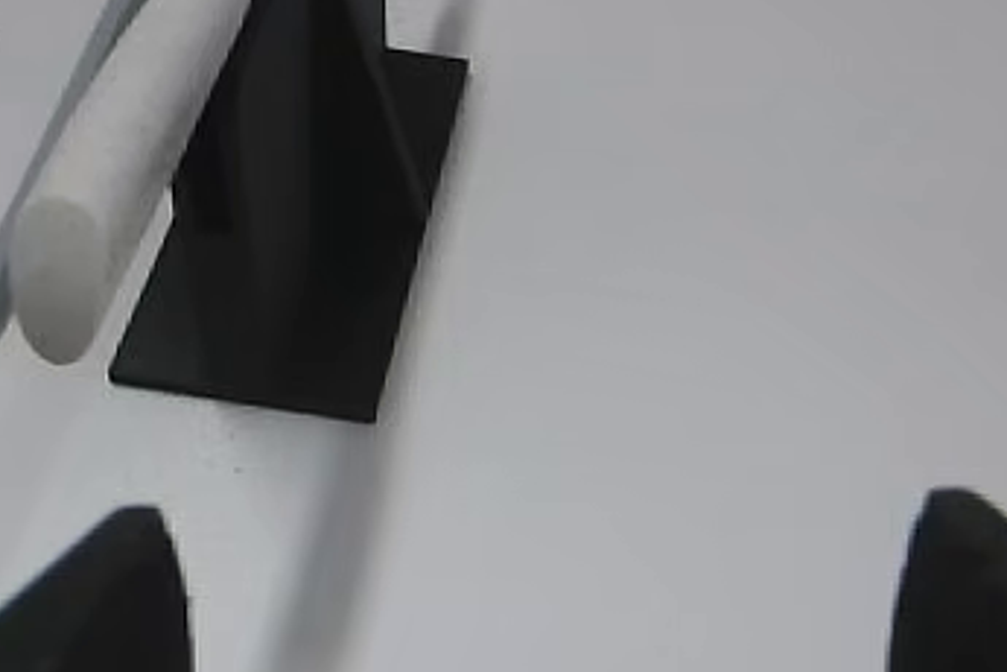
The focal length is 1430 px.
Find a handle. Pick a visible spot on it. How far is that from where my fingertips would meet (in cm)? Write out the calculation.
Where the fingertips would meet: at (552, 618), depth ≈ 12.1 cm
Handle: at (83, 217), depth ≈ 26.3 cm
Forward = object depth − fingertip depth = 26.3 − 12.1 = 14.2 cm
Right of the fingertips ≈ -8.7 cm
Down from the fingertips ≈ -4.4 cm
Straight-line distance = √(forward² + right² + down²) = √(14.2² + (-8.7)² + (-4.4)²) = 17.2 cm
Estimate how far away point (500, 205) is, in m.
0.472
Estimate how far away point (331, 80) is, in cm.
40.9
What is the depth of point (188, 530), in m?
0.388
